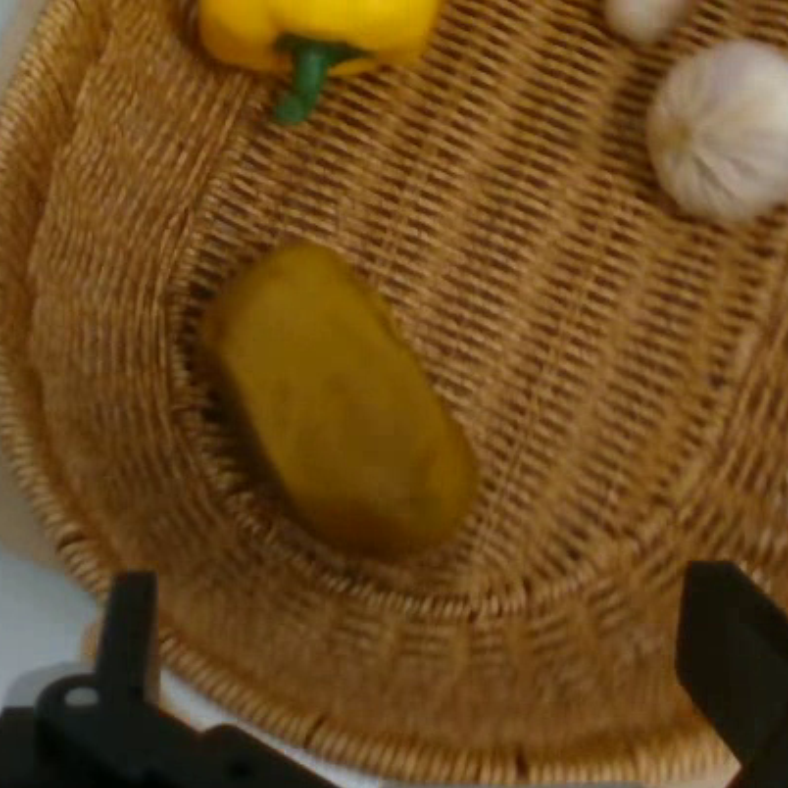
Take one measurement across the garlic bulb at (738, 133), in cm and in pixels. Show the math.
Real size ~ 5.0 cm
Endpoints: (708, 47), (767, 211)
Size in the image = sqrt((767 - 708)**2 + (211 - 47)**2) = 174 px
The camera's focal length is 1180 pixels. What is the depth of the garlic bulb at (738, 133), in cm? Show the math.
Distance = focal length * real size / size in the image = 1180 * 5.0 / 174 = 33.9 cm
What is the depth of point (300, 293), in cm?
32.4
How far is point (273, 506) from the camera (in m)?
0.355
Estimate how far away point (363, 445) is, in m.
0.313
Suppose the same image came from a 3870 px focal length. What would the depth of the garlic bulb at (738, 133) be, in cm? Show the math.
Distance = focal length * real size / size in the image = 3870 * 5.0 / 174 = 111.2 cm
